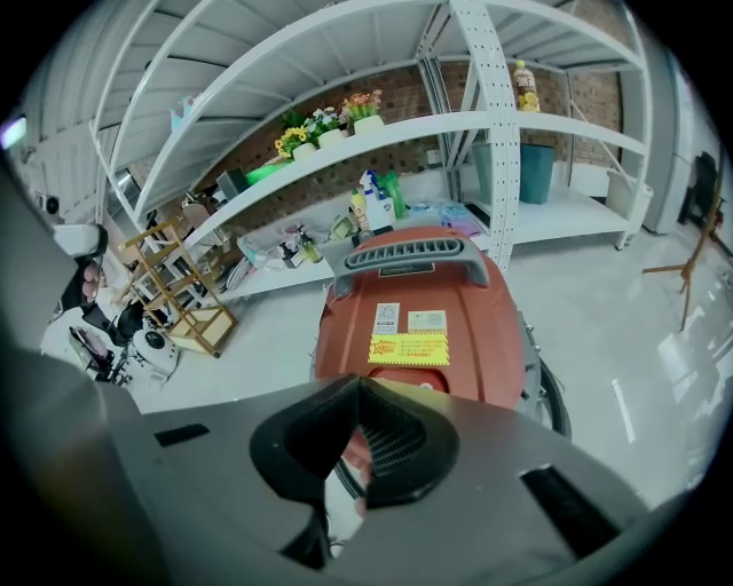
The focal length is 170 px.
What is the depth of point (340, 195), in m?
1.099
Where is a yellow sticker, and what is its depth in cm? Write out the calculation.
Position in the image: (409, 349)
Edges: (369, 349), (448, 349)
Apparent size = 448 − 369 = 79 px
Actual size ≈ 6.3 cm
Depth = focal length × actual size ÷ apparent size = 170 × 6.3 ÷ 79 = 13.6 cm
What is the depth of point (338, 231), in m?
0.844
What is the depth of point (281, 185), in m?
0.512
